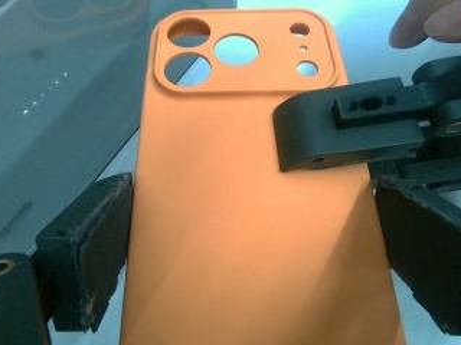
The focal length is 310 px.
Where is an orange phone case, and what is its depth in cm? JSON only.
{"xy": [258, 269], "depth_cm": 7.8}
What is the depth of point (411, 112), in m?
0.074
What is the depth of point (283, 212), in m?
0.084
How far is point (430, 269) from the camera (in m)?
0.069
